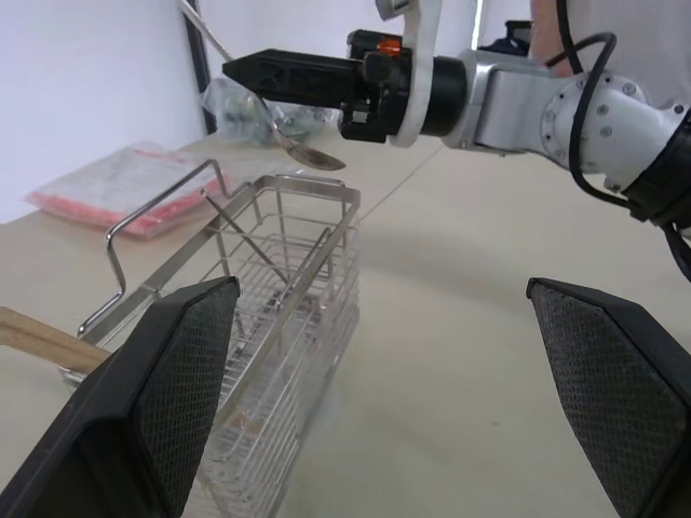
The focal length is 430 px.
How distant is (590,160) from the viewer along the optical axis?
0.253m

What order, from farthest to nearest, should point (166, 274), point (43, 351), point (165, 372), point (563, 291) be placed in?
1. point (166, 274)
2. point (43, 351)
3. point (563, 291)
4. point (165, 372)

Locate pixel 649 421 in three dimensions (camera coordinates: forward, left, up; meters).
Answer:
(0.062, -0.044, -0.024)

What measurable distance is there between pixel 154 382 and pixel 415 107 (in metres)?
0.221

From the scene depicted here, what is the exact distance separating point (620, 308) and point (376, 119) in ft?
0.659

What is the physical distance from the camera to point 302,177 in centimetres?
31.0

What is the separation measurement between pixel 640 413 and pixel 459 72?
9.22 inches

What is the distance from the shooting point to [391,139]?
26.5 cm

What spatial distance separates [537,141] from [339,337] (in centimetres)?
19.7

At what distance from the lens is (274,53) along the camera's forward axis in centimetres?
23.5

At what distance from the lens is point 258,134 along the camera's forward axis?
704mm

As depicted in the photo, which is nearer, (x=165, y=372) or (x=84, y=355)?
(x=165, y=372)

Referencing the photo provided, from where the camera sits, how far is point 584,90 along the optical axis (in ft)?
0.776

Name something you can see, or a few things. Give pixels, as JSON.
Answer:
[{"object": "slim shiny metal spoon", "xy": [305, 154]}]

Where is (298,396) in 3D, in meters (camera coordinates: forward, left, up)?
(0.288, 0.032, -0.092)

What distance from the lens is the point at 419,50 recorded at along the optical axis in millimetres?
234

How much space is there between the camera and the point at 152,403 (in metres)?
0.061

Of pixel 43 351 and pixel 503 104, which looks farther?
pixel 503 104
